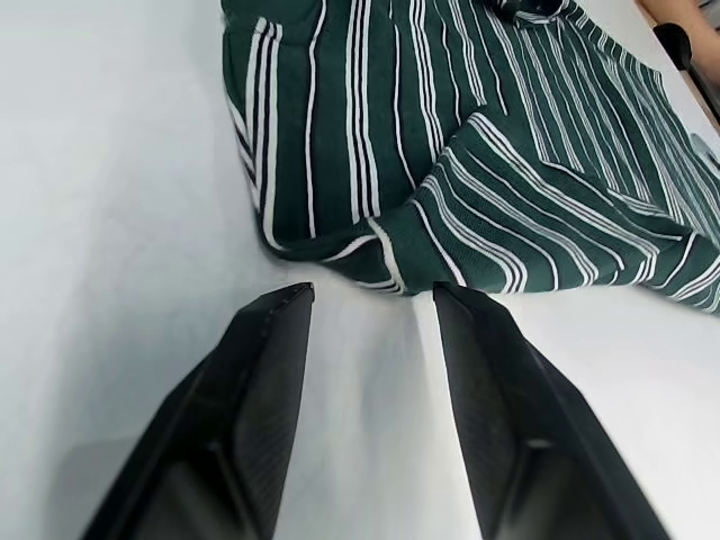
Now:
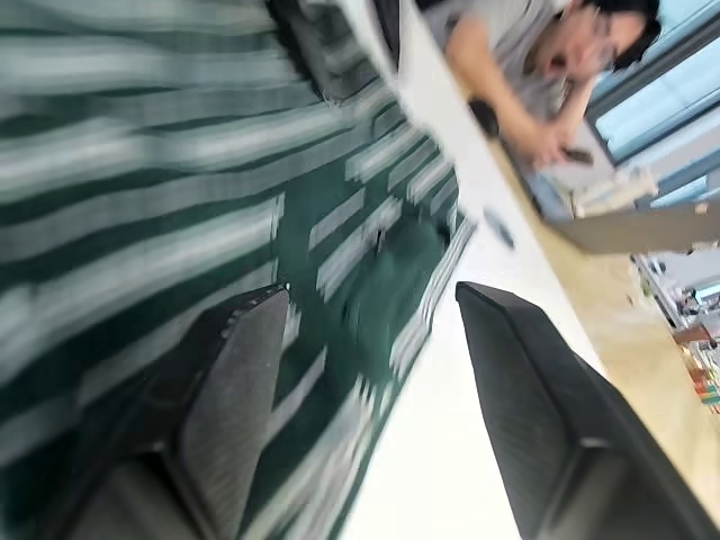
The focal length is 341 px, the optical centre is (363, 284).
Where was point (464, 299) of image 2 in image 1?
on the gripper
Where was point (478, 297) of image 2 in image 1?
on the gripper
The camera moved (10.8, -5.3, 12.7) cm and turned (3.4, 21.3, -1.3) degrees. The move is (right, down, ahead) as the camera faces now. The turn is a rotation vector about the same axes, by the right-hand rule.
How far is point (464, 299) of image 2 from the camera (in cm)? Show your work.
In image 1: it moves with the camera, so can't triangulate
Depth: about 9.7 cm
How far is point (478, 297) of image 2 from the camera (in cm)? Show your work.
In image 1: it moves with the camera, so can't triangulate
Depth: about 8.6 cm
